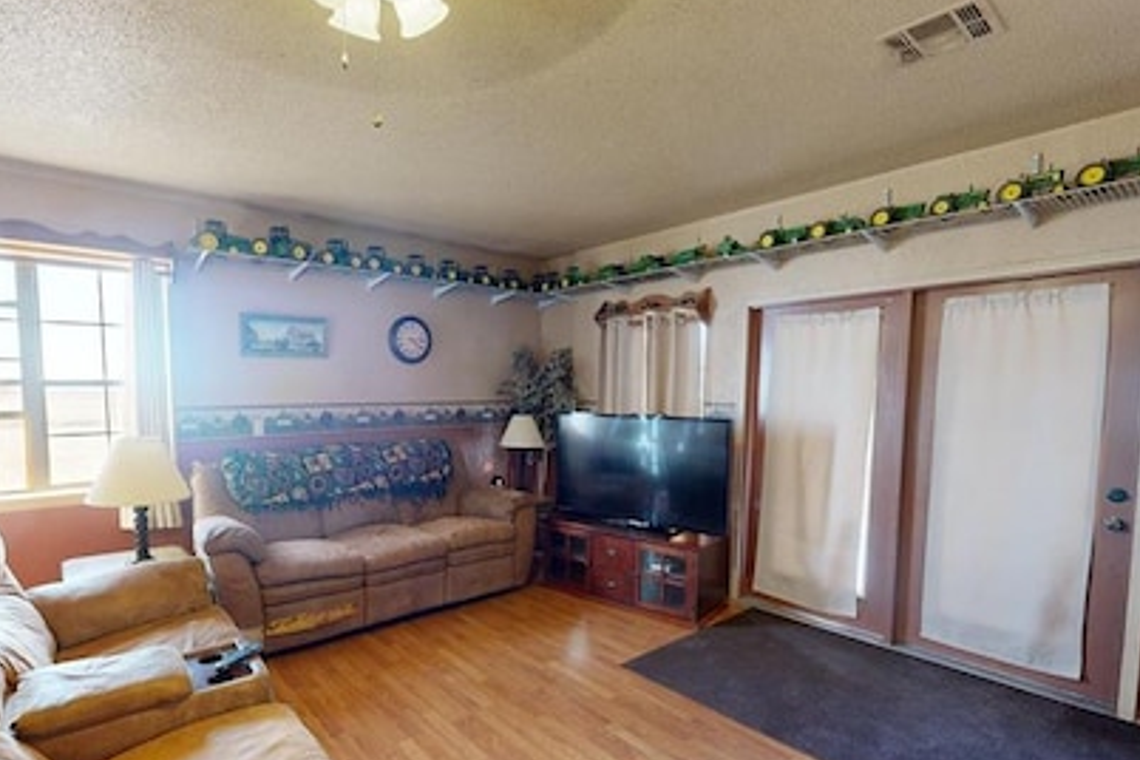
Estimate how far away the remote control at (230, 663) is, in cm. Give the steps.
Edge pixels: (204, 677), (261, 650)
Physical size across the view ≈ 19.1 cm
Apparent size = √((261 - 204)² + (677 - 650)²) = 63 px
Focal length ≈ 610 px
Depth = focal length · physical size / apparent size = 610 · 19.1 / 63 = 184.9 cm
